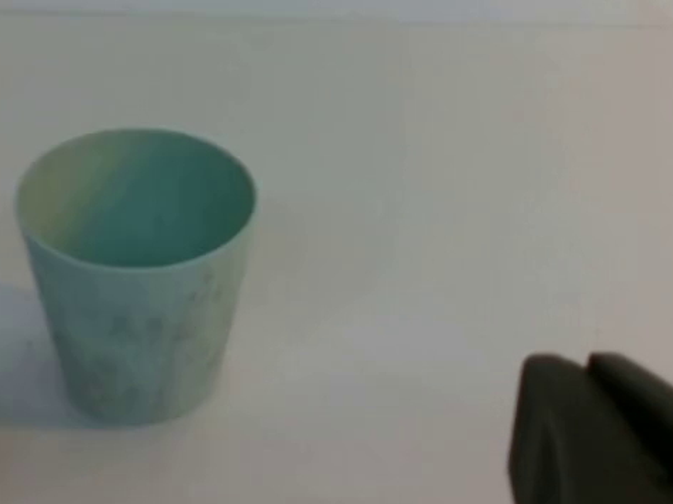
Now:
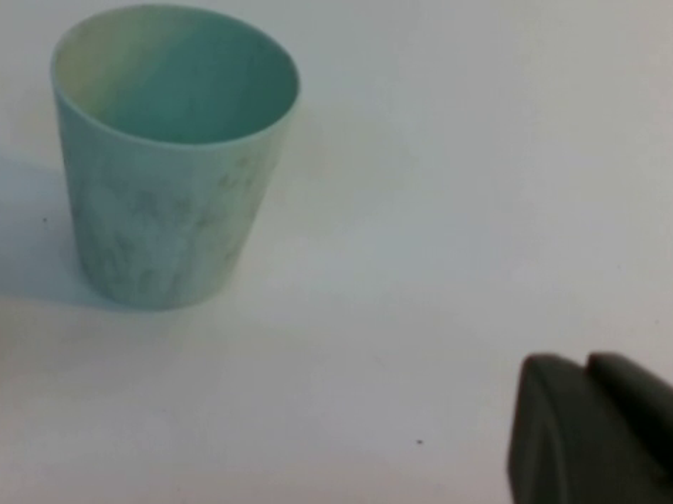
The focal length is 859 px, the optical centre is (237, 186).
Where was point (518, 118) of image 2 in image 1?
[480, 188]
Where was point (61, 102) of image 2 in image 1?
[28, 238]
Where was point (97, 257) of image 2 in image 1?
[80, 380]
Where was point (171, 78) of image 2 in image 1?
[136, 196]
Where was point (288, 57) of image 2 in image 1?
[244, 169]
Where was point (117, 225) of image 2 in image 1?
[95, 348]
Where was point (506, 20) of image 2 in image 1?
[459, 92]
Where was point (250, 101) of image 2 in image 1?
[214, 211]
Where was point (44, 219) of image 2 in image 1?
[27, 343]
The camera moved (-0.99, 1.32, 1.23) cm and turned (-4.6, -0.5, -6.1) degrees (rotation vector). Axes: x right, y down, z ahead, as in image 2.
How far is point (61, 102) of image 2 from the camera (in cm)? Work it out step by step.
In image 1: (28, 238)
Lens distortion: small
Without the rotation = (28, 238) rotated by (4.6, 0.5, 6.1) degrees = (35, 147)
Shift in y = 147 - 102 = 45 px
Pixels from centre = 147 - 186 = -39 px
Depth = (focal length · move down - pixels from centre · move ahead) / shift = (859 · 1.32 - (-39) · 1.23) / 45 = (1133.88 - (-47.97)) / 45 = 1181.85 / 45 = 26.3 cm
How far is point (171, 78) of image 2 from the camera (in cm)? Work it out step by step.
In image 1: (136, 196)
Lens distortion: small
Without the rotation = (136, 196) rotated by (4.6, 0.5, 6.1) degrees = (146, 117)
Shift in y = 117 - 78 = 39 px
Pixels from centre = 117 - 186 = -69 px
Depth = (focal length · move down - pixels from centre · move ahead) / shift = (859 · 1.32 - (-69) · 1.23) / 39 = (1133.88 - (-84.87)) / 39 = 1218.75 / 39 = 31.2 cm
